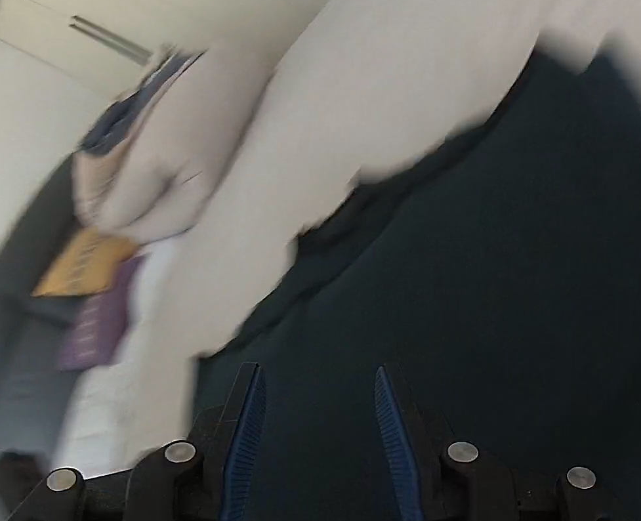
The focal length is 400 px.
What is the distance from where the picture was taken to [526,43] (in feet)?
0.943

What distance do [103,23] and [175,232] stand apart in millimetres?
1904

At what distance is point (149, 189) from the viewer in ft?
4.235

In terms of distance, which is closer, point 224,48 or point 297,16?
point 224,48

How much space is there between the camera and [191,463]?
71 mm

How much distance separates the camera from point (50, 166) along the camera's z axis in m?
2.080

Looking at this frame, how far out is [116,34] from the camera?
87.36 inches

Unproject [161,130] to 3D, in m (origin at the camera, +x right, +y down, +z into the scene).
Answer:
(-0.501, -0.413, 1.185)

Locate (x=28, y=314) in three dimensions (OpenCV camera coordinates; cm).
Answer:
(-140.1, 24.4, 159.0)

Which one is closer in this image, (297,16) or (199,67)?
(199,67)

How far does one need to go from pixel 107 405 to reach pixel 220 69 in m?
1.263

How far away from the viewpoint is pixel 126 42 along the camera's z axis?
2.282 metres

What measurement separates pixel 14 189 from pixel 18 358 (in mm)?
1027

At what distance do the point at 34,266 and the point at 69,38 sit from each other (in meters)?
1.717

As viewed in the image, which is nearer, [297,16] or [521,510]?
[521,510]

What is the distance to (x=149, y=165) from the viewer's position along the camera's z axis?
1.204m

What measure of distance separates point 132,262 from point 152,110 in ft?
2.265

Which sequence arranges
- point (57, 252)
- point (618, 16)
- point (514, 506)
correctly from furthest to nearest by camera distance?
point (57, 252), point (618, 16), point (514, 506)

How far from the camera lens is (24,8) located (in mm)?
1932

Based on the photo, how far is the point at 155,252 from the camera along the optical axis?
1568 mm

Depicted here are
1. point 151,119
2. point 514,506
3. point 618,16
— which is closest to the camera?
point 514,506

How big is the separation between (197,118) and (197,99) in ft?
0.253

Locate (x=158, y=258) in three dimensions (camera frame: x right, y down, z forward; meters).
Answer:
(-0.642, -0.010, 1.538)
